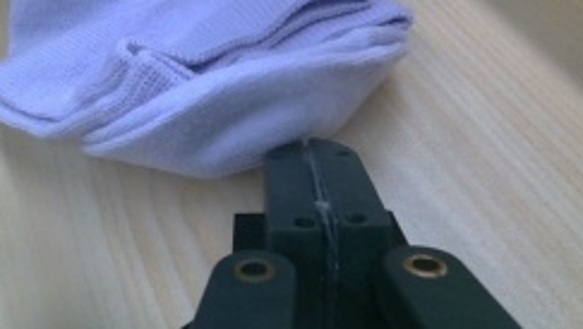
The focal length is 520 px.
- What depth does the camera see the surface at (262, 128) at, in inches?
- The surface at (262, 128) appears at a camera distance of 3.7 in.
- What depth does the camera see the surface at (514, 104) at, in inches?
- The surface at (514, 104) appears at a camera distance of 5.1 in.
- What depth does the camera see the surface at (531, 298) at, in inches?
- The surface at (531, 298) appears at a camera distance of 4.2 in.
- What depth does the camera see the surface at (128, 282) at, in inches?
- The surface at (128, 282) appears at a camera distance of 4.5 in.
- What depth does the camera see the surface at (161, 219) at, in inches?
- The surface at (161, 219) appears at a camera distance of 4.7 in.
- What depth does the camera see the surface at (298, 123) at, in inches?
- The surface at (298, 123) appears at a camera distance of 3.7 in.
